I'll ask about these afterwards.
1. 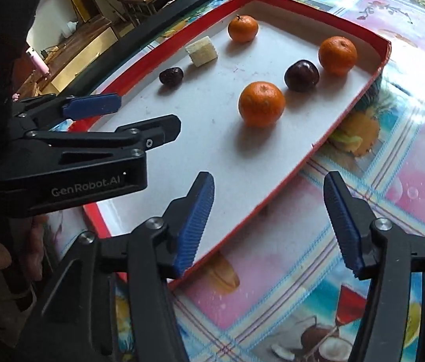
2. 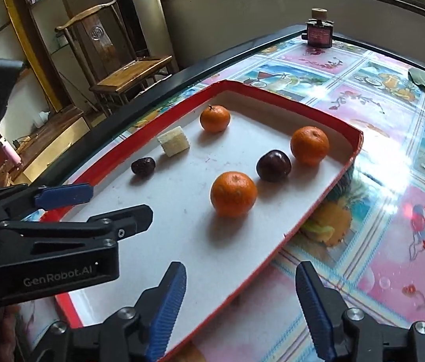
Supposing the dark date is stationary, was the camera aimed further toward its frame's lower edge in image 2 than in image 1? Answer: No.
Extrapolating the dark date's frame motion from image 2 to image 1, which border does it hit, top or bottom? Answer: Top.
